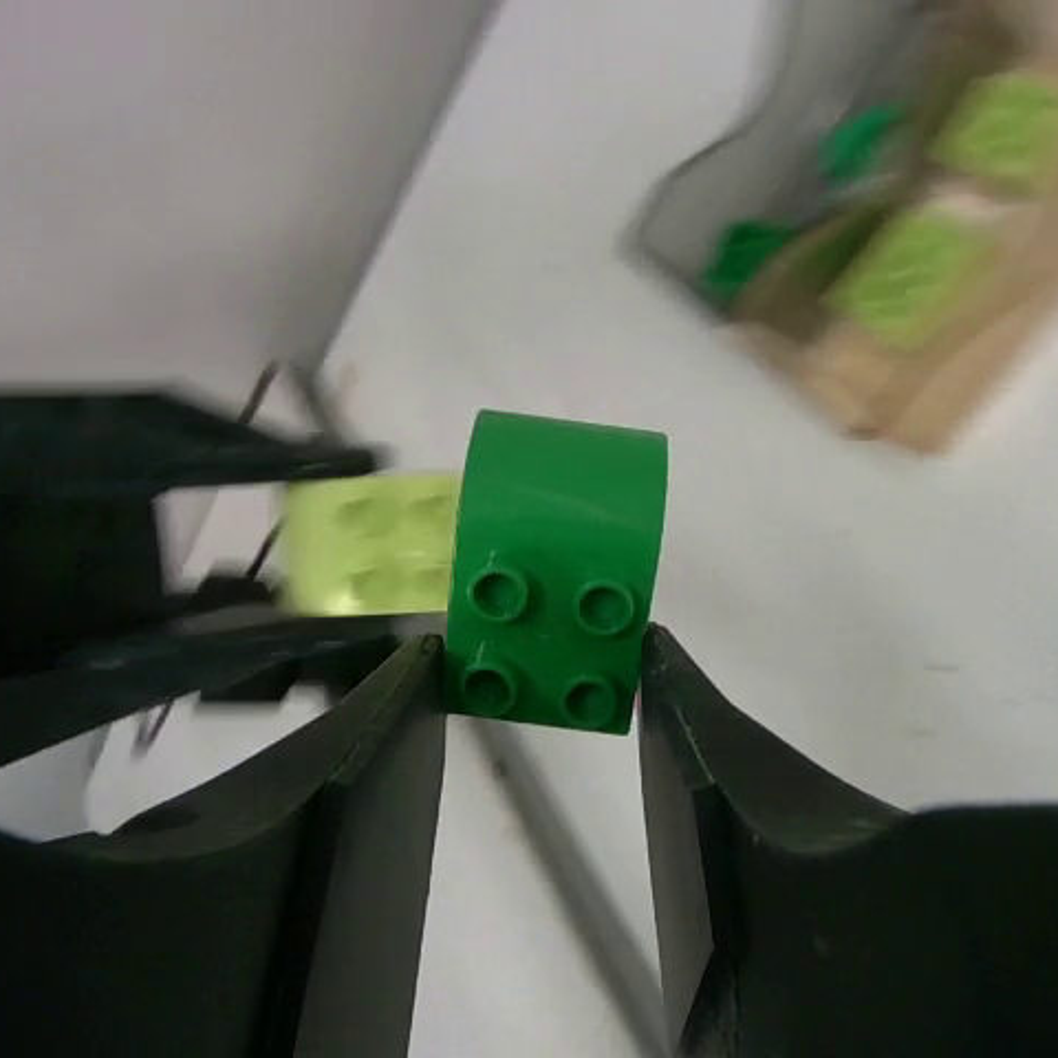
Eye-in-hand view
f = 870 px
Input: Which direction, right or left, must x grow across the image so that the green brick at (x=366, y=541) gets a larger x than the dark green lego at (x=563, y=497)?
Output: left
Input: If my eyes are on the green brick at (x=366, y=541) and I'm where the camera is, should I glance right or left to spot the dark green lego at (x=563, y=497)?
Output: right
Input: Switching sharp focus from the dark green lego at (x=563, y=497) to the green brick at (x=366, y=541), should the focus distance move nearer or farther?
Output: farther
